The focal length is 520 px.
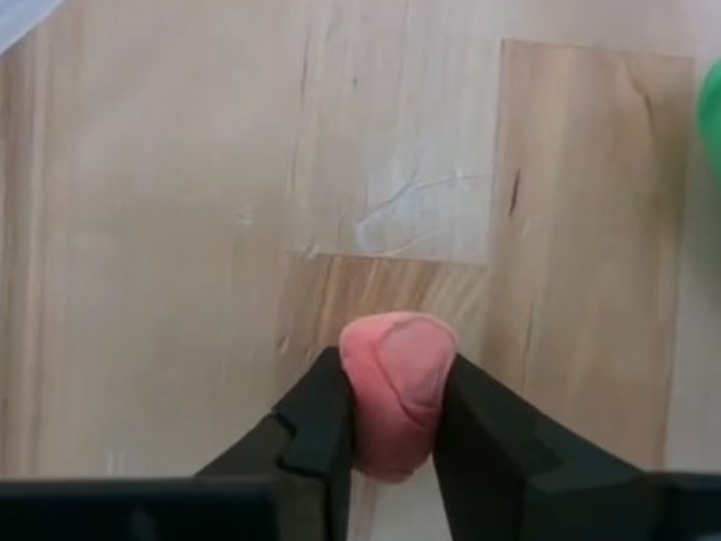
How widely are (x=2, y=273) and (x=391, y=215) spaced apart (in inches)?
3.31

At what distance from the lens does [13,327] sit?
0.107m

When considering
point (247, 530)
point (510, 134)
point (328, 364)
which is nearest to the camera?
point (247, 530)

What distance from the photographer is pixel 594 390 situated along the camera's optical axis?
11.6 centimetres

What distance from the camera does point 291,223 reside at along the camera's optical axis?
0.113 m

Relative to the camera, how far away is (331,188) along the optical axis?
11.4cm

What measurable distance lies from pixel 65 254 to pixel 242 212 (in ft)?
0.127

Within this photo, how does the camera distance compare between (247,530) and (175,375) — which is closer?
(247,530)

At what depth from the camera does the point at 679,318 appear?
11.9cm

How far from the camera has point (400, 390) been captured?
9.0cm

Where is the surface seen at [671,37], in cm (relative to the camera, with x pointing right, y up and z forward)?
(7.1, 5.3, 12.1)

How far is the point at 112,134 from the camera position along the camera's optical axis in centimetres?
11.0

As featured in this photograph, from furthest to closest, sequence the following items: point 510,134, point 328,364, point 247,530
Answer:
point 510,134
point 328,364
point 247,530

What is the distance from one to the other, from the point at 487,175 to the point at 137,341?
0.084 metres

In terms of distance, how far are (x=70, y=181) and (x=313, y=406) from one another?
0.246 feet

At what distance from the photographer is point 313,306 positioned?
0.112m

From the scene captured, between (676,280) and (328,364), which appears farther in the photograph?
(676,280)

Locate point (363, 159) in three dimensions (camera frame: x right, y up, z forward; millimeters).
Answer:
(1, 24, 115)

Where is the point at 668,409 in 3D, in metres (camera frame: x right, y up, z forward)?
(0.068, -0.031, 0.118)

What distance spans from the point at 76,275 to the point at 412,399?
0.246 ft

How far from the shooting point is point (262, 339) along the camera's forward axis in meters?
0.111

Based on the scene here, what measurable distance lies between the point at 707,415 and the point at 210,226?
118mm
